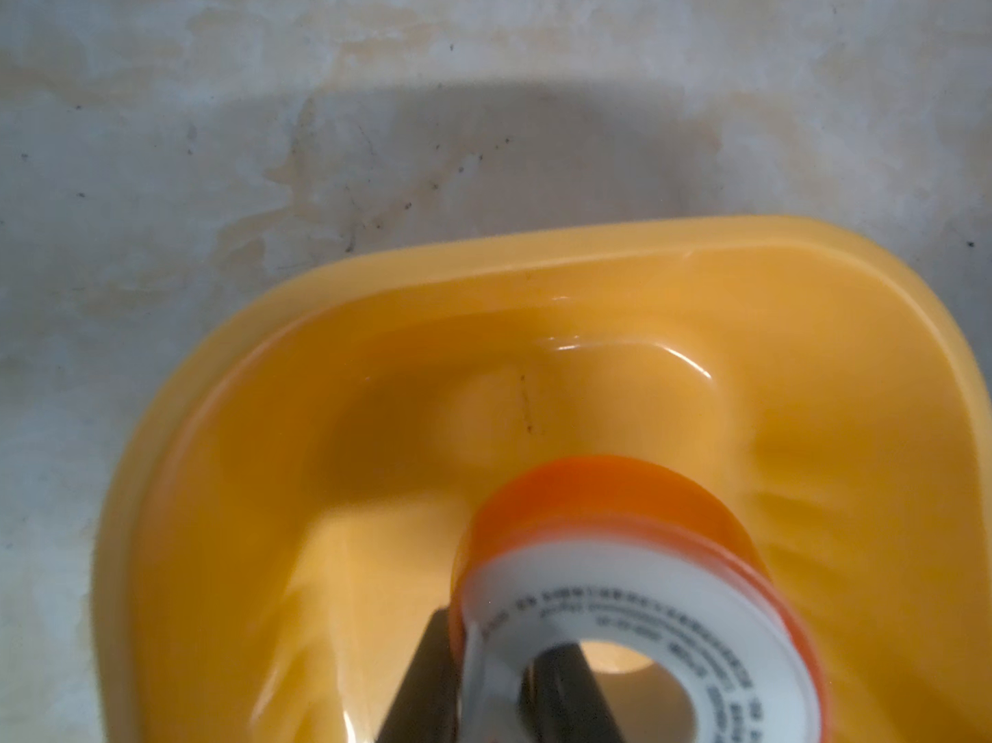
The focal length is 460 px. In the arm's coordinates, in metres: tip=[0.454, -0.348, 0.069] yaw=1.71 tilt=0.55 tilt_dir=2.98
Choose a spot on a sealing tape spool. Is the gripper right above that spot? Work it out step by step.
Sealing tape spool: at (650, 598)
Going straight down, the gripper lands at: (507, 630)
Gap right in the image: about 0.017 m
Gap up in the image: about 0.016 m
Image right, in the arm's axes = (cos(yaw), sin(yaw)) = (cos(1.71), sin(1.71)) = (-0.139, 0.990)
Image up, in the arm's axes = (-sin(yaw), cos(yaw)) = (-0.990, -0.139)
Move = gap right * image right + gap up * image up = 0.017 * (-0.139, 0.990) + 0.016 * (-0.990, -0.139) = (-0.018, 0.015) m
Goal = tip + move = (0.454, -0.348) + (-0.018, 0.015) = (0.436, -0.333) m
Length of the move = sqrt((-0.018)^2 + 0.015^2) = 0.023 m
Lined up (within 0.02 m)? 0.023 >= 0.02, so no
